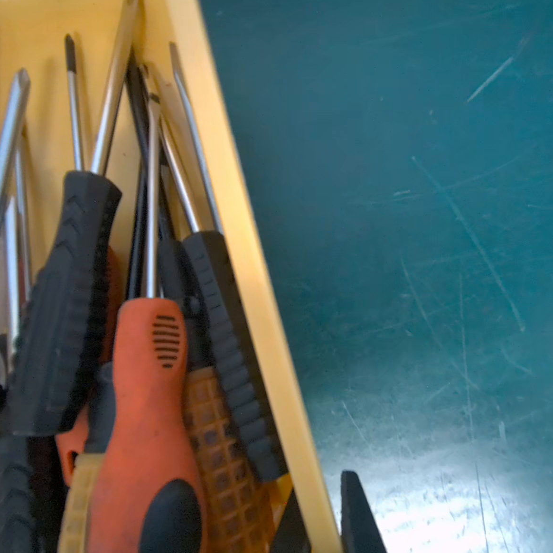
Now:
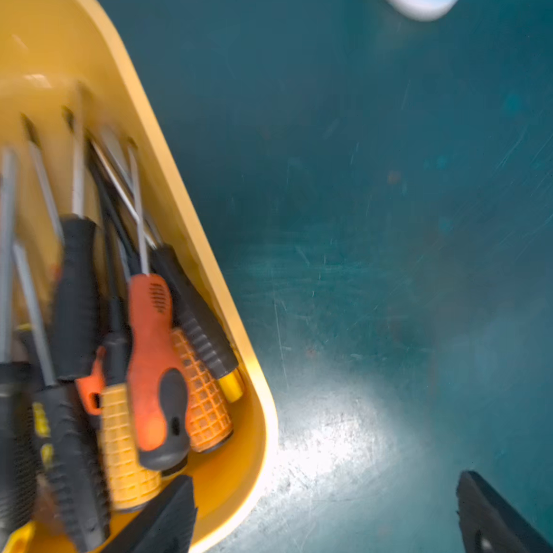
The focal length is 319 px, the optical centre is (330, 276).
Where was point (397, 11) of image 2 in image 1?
out of view
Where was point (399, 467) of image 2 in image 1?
out of view
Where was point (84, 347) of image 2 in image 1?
moved
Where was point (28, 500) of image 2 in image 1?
out of view
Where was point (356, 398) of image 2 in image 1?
out of view
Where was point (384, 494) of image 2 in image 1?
out of view
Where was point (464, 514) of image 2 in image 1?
on the gripper
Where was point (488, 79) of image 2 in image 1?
out of view
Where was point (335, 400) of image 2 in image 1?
out of view
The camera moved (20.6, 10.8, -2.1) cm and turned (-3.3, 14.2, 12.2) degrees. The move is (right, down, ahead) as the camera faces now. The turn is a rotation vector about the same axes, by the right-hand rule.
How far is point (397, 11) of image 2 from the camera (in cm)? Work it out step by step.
In image 1: out of view, so can't triangulate
Depth by eye ≈ 22.4 cm
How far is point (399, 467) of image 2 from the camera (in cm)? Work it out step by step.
In image 1: out of view, so can't triangulate
Depth by eye ≈ 24.1 cm
